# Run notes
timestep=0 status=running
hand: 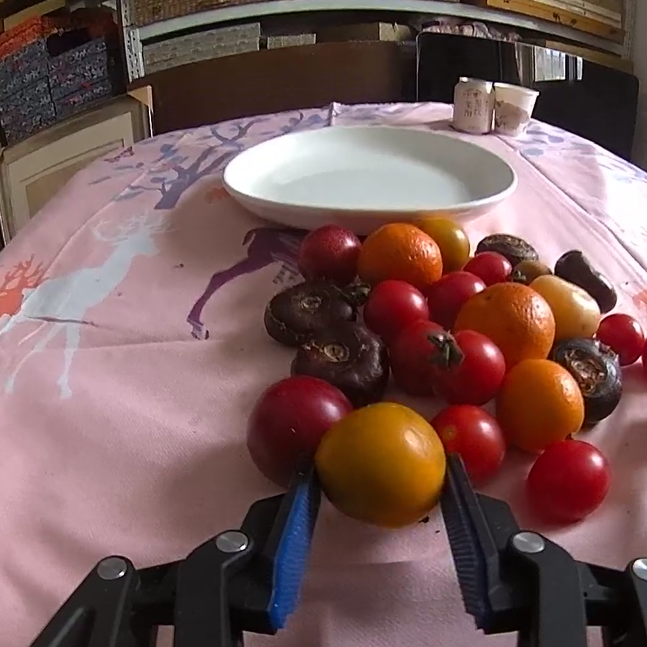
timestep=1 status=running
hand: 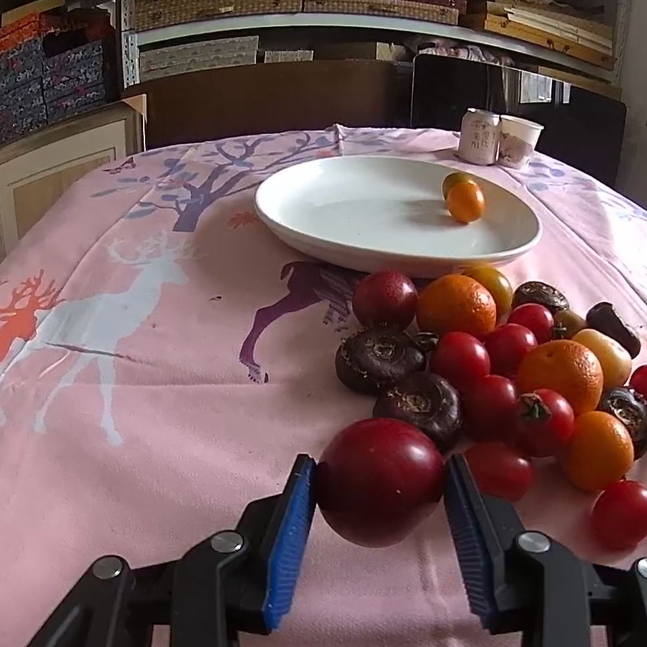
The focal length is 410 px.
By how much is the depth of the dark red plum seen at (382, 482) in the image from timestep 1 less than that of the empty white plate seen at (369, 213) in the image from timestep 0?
13.2 centimeters.
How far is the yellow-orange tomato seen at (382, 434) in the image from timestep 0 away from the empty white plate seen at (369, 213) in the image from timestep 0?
17.4 centimeters.
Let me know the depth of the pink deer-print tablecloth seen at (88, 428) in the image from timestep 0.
15.7 centimeters.
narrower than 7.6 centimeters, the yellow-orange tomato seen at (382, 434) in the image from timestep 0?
Yes.
